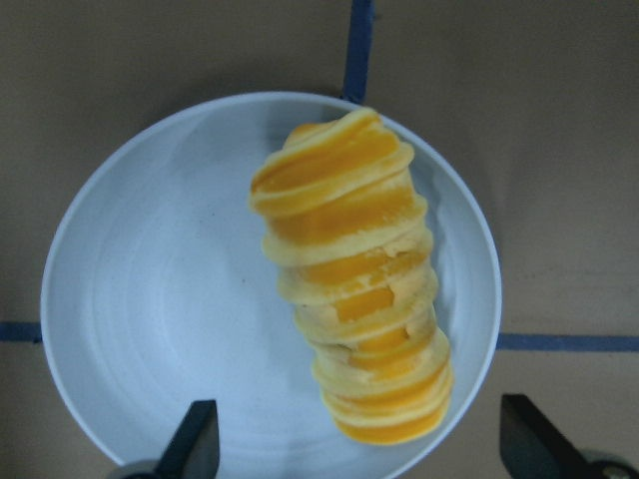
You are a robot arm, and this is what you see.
> Can you tell how far the point at (x=7, y=295) is from the camera?
[a] 110 millimetres
[b] 212 millimetres
[b]
> I need to know: is the point at (x=353, y=316) nearer the camera than the point at (x=531, y=369) is?
[a] Yes
[b] No
[a]
> Which of the point at (x=314, y=410) and the point at (x=368, y=396) is at the front, depth-wise?
[a] the point at (x=368, y=396)
[b] the point at (x=314, y=410)
[a]
> I need the actual distance from the point at (x=167, y=135) to the point at (x=39, y=65), not the on-screen one.
[a] 21 millimetres
[b] 37 millimetres
[c] 12 millimetres
[d] 63 millimetres
[d]
> For the log: distance between the point at (x=353, y=316) and the point at (x=531, y=369)?
[a] 237 millimetres
[b] 134 millimetres
[b]
> What depth would a depth sensor at the camera report for the point at (x=39, y=65)?
[a] 124 millimetres
[b] 187 millimetres
[b]
> What distance separates the point at (x=167, y=135) from the camera?
[a] 251 millimetres
[b] 179 millimetres
[b]
